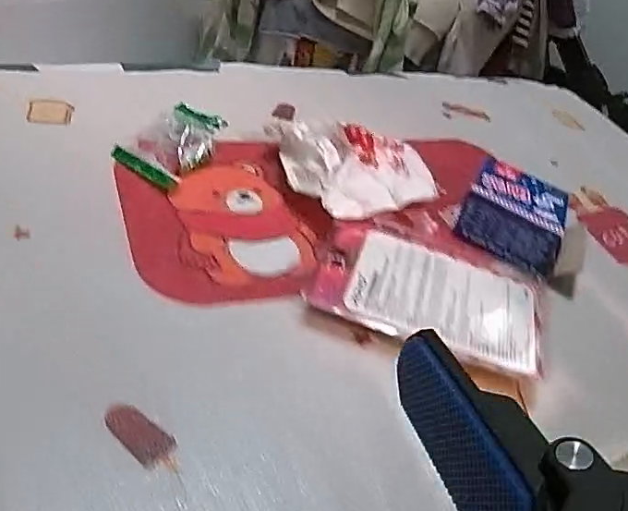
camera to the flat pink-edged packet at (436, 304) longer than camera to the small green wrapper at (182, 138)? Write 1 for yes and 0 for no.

0

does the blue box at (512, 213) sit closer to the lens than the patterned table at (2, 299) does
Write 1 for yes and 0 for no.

0

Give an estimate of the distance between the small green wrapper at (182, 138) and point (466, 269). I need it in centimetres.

23.7 centimetres

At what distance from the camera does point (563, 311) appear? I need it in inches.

15.7 inches

